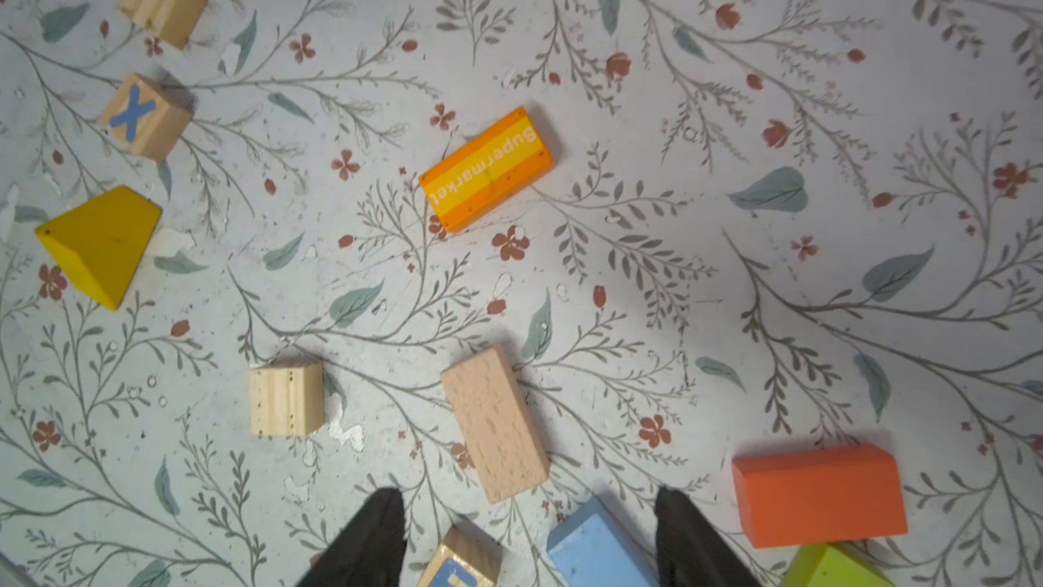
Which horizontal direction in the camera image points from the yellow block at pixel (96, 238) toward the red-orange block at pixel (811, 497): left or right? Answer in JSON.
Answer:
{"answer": "right"}
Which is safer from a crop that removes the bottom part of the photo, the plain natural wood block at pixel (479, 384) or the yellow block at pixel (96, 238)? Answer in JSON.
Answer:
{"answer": "the yellow block"}
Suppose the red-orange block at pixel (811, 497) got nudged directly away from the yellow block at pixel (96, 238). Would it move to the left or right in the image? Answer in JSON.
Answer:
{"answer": "right"}
